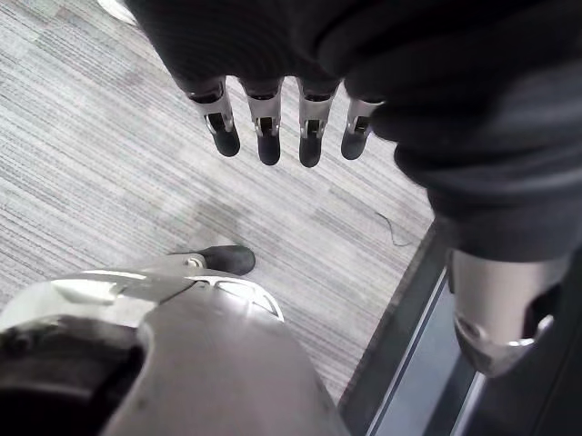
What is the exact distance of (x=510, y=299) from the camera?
72 millimetres

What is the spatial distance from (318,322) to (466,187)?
1.875 ft

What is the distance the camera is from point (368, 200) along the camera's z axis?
2.028ft

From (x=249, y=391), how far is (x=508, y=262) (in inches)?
3.43

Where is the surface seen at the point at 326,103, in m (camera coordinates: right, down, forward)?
(0.014, -0.063, 0.142)

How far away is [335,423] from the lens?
0.118 meters

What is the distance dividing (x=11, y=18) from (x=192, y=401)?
77.7 centimetres

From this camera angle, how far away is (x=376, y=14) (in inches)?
2.00

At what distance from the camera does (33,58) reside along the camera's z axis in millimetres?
495

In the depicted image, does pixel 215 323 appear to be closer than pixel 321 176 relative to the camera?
Yes

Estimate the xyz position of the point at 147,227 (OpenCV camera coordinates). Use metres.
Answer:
(-0.291, 0.003, 0.529)

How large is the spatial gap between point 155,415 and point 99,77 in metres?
0.645

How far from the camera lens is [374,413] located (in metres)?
0.537

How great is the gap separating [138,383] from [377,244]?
1.911 feet

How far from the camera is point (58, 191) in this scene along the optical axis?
0.499 metres

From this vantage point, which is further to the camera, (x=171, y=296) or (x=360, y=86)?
(x=171, y=296)

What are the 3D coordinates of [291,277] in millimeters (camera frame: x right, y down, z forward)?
(-17, 109, 584)

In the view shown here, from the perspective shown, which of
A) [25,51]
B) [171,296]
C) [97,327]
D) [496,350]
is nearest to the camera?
[496,350]

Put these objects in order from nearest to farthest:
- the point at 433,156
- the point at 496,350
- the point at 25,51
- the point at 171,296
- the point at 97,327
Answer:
1. the point at 433,156
2. the point at 496,350
3. the point at 97,327
4. the point at 171,296
5. the point at 25,51

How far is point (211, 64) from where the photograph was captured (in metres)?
0.088

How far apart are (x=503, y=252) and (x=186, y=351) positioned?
0.106 meters

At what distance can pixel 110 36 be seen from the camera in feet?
1.705

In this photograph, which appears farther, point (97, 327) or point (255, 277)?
point (255, 277)
